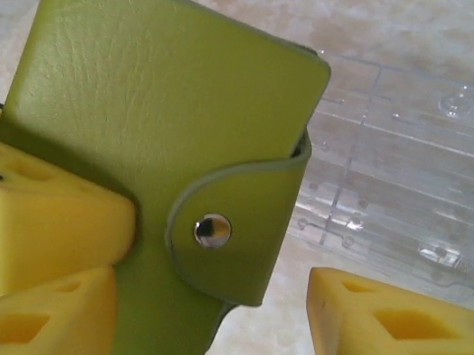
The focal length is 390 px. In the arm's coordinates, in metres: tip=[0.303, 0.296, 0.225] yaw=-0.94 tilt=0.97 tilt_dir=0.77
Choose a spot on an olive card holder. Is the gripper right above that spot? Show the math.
Olive card holder: pixel (160, 97)
Where the gripper would land: (224, 294)
Offset right in the picture ≈ -0.009 m
Offset up in the picture ≈ 0.042 m
Picture right, in the arm's axes = (cos(yaw), sin(yaw)) = (cos(-0.94), sin(-0.94)) = (0.590, -0.808)
Picture up, in the arm's axes = (-sin(yaw), cos(yaw)) = (0.808, 0.590)
Move = offset right · picture right + offset up · picture up = -0.009 · (0.590, -0.808) + 0.042 · (0.808, 0.590) = (0.029, 0.032) m
New position = tip + move = (0.303, 0.296) + (0.029, 0.032) = (0.332, 0.328) m
Length of the move = √(0.029² + 0.032²) = 0.043 m
Lined up (within 0.02 m)? 0.043 ≥ 0.02, so no
